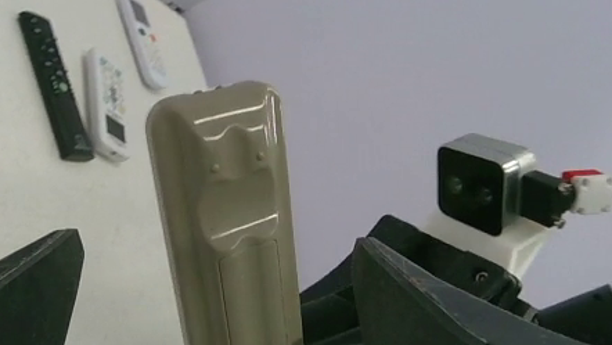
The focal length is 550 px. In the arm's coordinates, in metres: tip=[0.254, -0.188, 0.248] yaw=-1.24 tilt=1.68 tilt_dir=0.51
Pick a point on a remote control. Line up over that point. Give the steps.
Remote control: at (56, 86)
Where the gripper would land: left of the picture
Gap right in the picture: about 0.036 m
Gap up in the picture: about 0.345 m
Picture right, in the arm's axes = (cos(yaw), sin(yaw)) = (cos(-1.24), sin(-1.24)) = (0.325, -0.946)
Picture up, in the arm's axes = (-sin(yaw), cos(yaw)) = (0.946, 0.325)
Move = gap right * picture right + gap up * picture up = 0.036 * (0.325, -0.946) + 0.345 * (0.946, 0.325) = (0.338, 0.078) m
Target = tip + move = (0.254, -0.188) + (0.338, 0.078) = (0.592, -0.110) m
Length of the move = sqrt(0.338^2 + 0.078^2) = 0.347 m
Lined up before moving (within 0.02 m)? 0.347 >= 0.02, so no
